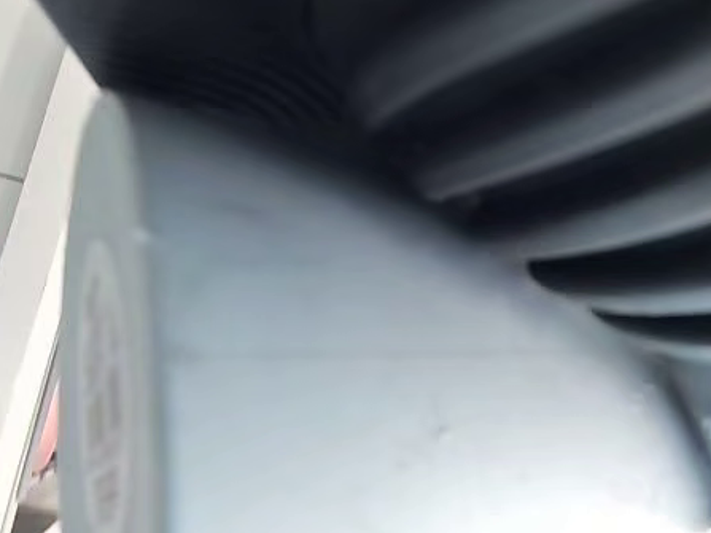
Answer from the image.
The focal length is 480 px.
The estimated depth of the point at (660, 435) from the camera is 7.5 centimeters.
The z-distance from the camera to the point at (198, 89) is 6.5 centimeters.
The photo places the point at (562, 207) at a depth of 6.0 centimeters.
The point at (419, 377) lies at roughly 5.9 centimeters from the camera.
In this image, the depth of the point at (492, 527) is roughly 5.9 centimeters.
